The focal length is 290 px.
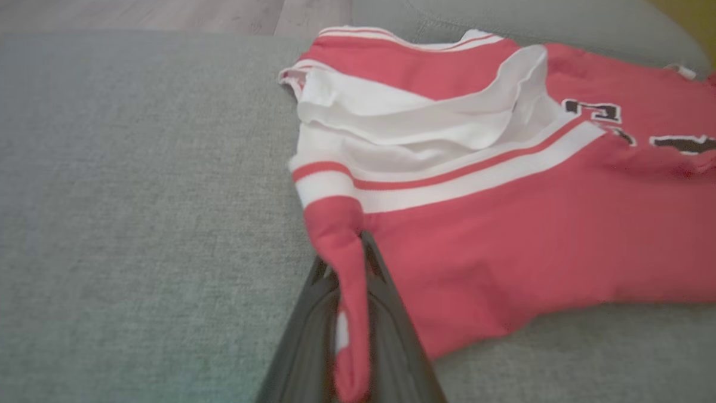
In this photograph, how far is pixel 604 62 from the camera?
258 millimetres

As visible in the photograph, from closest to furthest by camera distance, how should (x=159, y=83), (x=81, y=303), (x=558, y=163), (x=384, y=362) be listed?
(x=384, y=362) → (x=81, y=303) → (x=558, y=163) → (x=159, y=83)

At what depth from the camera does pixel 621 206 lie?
121 mm

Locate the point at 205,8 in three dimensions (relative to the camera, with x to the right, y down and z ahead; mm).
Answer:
(-561, -715, 1062)

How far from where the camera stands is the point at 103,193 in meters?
0.11

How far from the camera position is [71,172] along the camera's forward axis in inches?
4.58

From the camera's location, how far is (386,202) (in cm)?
11.1

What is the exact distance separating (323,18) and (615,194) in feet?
4.01

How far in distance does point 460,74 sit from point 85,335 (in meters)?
0.23

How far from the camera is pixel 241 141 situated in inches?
5.40

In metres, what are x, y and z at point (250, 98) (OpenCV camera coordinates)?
(-0.060, -0.057, 0.162)

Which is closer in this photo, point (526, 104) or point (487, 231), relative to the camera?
point (487, 231)

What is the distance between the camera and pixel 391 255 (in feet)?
0.33

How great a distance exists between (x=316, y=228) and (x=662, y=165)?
170 millimetres

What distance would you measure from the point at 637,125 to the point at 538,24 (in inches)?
11.70

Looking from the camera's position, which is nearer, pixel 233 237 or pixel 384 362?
pixel 384 362

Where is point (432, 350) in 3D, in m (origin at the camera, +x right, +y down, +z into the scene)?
(0.022, 0.045, 0.086)

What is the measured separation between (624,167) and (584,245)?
0.06 metres

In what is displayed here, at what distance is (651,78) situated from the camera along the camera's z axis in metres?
0.26

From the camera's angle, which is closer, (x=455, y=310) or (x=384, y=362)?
(x=384, y=362)

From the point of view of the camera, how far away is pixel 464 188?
0.12 meters

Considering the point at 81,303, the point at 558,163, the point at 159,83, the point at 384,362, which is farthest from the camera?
the point at 159,83

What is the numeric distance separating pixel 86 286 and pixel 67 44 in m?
0.22
